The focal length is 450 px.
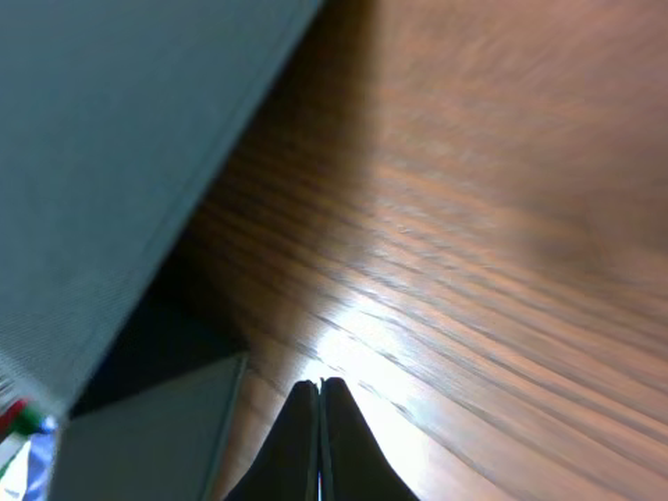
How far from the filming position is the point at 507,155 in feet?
0.448

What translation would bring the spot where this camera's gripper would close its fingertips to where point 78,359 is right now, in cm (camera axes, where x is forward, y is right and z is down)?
(1.9, -6.2, -0.6)

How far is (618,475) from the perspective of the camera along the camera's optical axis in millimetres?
130

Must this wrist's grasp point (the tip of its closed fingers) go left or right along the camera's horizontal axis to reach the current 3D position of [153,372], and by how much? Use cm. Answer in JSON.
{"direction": "left", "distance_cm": 5.4}

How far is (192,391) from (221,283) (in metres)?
0.046

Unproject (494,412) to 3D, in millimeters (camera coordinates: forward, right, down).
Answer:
(143, 50, 51)

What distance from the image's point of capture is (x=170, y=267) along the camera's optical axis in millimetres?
198

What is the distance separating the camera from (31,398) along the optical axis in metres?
0.114

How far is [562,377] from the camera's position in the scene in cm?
13.4

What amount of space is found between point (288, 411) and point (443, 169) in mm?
95

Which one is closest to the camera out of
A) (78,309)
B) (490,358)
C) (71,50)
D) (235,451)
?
(78,309)

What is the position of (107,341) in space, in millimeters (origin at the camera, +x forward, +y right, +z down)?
(113, -58, 23)

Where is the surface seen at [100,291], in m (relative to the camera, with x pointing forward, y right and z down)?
(0.119, -0.063, 0.011)

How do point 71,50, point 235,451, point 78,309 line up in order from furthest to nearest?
point 235,451
point 71,50
point 78,309

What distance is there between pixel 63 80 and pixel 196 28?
55mm

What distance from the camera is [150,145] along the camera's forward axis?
0.440 feet

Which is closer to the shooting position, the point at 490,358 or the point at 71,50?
the point at 490,358

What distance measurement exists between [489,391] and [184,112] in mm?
128

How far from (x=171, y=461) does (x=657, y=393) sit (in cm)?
15.6

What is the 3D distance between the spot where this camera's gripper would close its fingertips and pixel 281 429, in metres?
0.023

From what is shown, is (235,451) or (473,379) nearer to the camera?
(473,379)

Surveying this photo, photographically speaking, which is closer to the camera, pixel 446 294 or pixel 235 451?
pixel 446 294

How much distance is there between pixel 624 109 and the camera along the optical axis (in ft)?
0.405

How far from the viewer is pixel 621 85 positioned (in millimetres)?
123

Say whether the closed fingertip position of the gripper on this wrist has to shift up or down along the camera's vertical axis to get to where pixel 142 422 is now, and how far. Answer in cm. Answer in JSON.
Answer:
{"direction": "down", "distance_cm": 1.9}

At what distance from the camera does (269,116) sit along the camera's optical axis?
17.1 centimetres

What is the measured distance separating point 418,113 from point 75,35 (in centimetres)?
13.3
